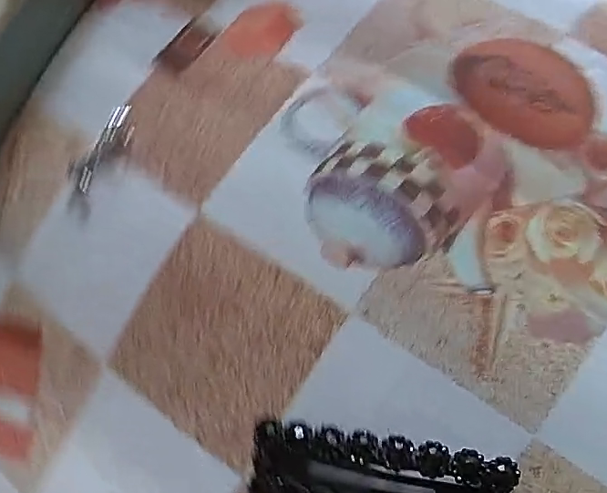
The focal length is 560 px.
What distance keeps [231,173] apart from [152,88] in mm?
61

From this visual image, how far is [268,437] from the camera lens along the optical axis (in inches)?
6.38

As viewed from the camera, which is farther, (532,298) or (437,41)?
(437,41)

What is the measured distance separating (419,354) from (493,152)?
70 mm

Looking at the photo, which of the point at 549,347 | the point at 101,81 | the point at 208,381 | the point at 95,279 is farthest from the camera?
the point at 101,81

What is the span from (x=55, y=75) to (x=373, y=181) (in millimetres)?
170

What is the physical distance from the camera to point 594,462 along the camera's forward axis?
13.7 cm

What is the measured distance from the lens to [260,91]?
205 mm

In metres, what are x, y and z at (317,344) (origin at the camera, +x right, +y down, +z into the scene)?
(0.004, 0.030, 0.170)

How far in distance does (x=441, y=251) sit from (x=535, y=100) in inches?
2.50

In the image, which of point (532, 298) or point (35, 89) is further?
point (35, 89)

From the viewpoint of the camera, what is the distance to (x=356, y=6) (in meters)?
0.207

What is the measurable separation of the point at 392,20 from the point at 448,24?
21mm

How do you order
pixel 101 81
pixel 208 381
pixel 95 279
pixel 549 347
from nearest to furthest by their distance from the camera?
pixel 549 347 < pixel 208 381 < pixel 95 279 < pixel 101 81

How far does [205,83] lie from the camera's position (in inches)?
8.42

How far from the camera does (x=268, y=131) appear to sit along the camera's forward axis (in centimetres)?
19.8

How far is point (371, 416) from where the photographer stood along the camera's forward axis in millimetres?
159

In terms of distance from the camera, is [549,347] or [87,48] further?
[87,48]

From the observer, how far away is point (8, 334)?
208mm

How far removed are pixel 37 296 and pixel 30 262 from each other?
1.6 centimetres

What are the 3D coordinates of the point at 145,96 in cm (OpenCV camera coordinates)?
(-6.6, -6.4, 22.1)

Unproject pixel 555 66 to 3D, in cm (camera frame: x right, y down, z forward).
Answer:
(8.3, -6.8, 17.8)

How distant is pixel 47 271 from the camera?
8.25 inches
